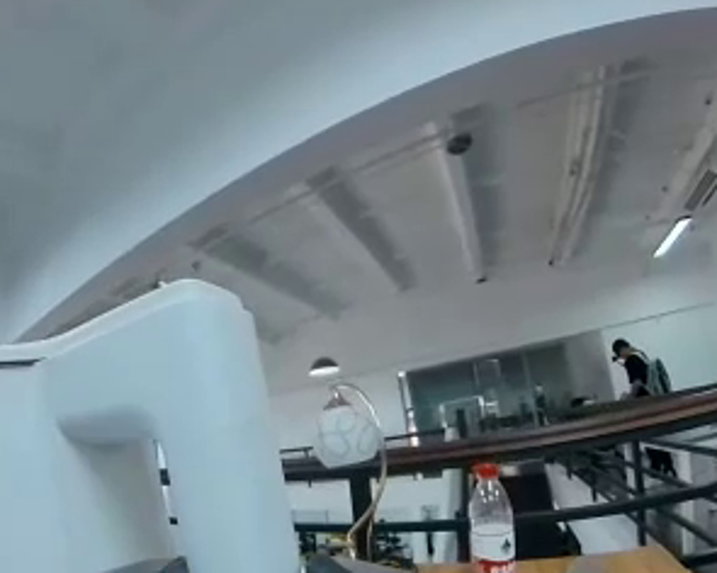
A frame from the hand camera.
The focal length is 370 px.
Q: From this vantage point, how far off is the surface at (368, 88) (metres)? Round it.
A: approx. 1.43 m
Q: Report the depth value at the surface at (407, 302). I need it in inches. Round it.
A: approx. 275 in
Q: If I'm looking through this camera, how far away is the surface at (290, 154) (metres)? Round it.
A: approx. 1.50 m
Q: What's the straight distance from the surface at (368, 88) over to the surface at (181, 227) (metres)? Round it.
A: approx. 1.05 m
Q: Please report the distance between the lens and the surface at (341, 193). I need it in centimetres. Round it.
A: approx. 437 cm
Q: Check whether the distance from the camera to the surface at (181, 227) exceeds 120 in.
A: no
